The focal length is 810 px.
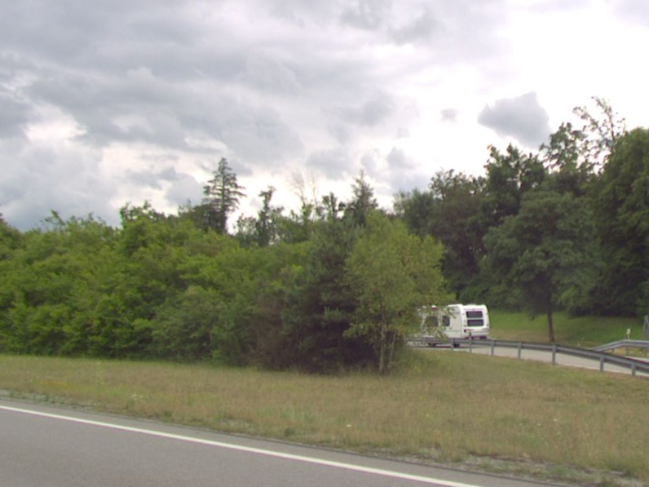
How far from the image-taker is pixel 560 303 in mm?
65575

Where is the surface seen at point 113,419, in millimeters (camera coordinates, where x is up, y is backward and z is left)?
(-2444, -11851, 2961)

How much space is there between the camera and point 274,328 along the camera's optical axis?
94.0 feet

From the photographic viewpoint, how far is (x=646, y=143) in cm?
5342

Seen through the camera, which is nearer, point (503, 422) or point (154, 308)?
point (503, 422)

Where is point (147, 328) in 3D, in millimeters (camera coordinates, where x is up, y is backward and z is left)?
(-3305, -32946, 6892)

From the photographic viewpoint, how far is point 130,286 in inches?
1386

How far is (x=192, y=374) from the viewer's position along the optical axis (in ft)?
88.8

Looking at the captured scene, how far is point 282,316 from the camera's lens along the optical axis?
2808cm

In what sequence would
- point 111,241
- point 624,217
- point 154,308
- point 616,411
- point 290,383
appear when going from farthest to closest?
point 624,217, point 111,241, point 154,308, point 290,383, point 616,411

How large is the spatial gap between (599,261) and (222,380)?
36748mm

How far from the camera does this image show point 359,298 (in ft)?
81.3

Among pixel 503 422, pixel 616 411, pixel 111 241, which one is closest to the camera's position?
pixel 503 422

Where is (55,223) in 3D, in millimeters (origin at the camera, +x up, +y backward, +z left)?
(1063, -53522, 16607)

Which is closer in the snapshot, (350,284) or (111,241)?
(350,284)

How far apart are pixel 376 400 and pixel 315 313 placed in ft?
33.2

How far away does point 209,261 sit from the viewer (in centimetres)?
3381

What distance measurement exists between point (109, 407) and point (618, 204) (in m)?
51.2

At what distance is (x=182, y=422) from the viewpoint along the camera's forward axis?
11130mm

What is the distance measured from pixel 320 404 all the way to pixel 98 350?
21.8 m

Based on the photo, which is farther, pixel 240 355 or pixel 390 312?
pixel 240 355

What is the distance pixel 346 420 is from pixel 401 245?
13.2m

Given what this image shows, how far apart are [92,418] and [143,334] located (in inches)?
870
